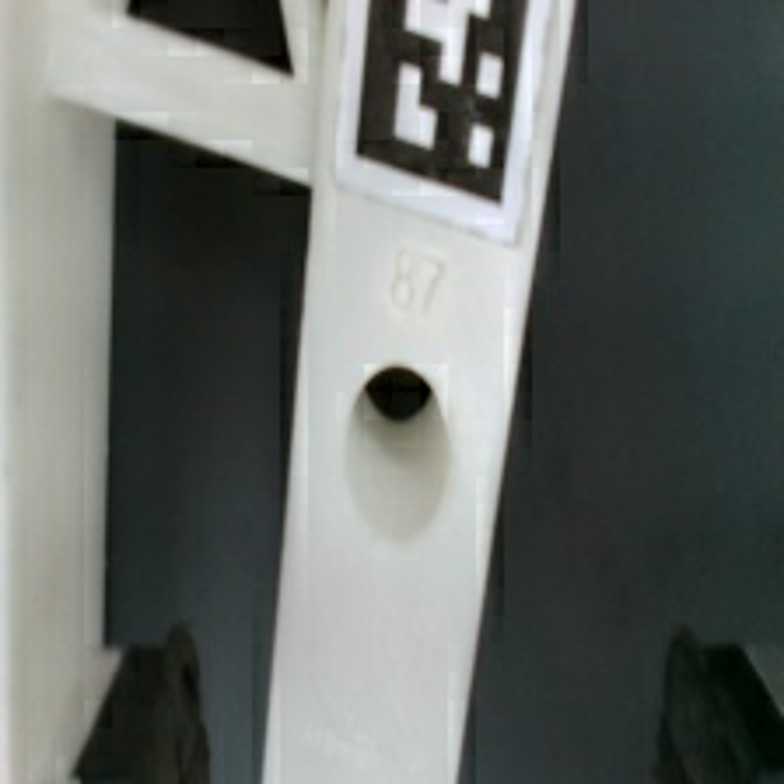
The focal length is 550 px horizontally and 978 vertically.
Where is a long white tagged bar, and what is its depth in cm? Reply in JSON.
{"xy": [435, 120], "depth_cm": 7.5}
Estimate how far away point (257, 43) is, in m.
0.100
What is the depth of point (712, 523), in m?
0.115
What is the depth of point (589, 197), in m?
0.104
